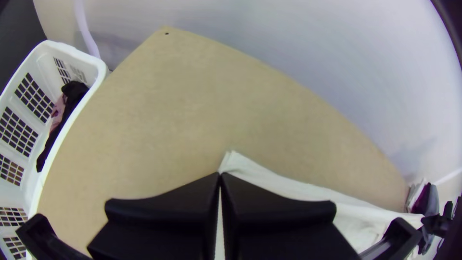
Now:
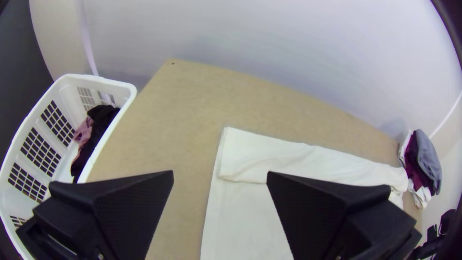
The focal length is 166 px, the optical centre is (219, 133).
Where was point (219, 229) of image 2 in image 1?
out of view
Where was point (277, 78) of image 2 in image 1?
[313, 81]
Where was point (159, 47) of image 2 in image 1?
[155, 9]
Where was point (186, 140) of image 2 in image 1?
[155, 181]
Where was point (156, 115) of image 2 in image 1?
[117, 125]
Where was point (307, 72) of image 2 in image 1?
[353, 86]
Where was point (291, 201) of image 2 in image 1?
on the gripper
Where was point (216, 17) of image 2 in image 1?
out of view
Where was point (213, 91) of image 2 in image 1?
[218, 91]
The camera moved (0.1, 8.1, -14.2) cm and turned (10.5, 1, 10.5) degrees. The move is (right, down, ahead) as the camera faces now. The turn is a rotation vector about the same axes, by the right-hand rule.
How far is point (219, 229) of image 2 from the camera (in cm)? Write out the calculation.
Same point in image 1: out of view, so can't triangulate
Depth by eye ≈ 21.4 cm
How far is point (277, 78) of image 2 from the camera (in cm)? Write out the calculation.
Same point in image 1: (313, 81)
Lens distortion: too large to triangulate
Depth by eye ≈ 47.0 cm
